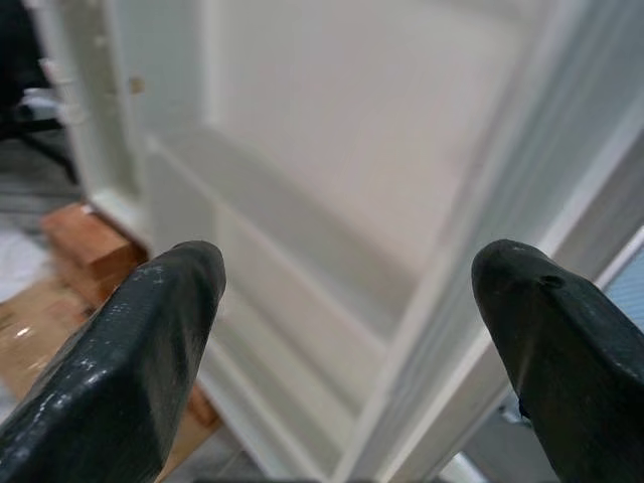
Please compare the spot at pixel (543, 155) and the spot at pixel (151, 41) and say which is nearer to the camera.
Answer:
The spot at pixel (543, 155) is the nearer one.
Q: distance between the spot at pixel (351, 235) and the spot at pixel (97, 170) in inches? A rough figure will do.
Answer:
About 31 in.
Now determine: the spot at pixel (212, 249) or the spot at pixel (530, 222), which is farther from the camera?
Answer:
The spot at pixel (530, 222) is further away.
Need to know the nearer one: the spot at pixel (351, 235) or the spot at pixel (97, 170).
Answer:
I'd say the spot at pixel (351, 235).
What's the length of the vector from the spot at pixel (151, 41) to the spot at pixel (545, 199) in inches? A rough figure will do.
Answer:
roughly 14 in
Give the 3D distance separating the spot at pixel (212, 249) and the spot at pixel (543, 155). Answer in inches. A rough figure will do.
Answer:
Roughly 5 in.
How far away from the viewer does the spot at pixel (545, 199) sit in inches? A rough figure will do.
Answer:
8 in or so.
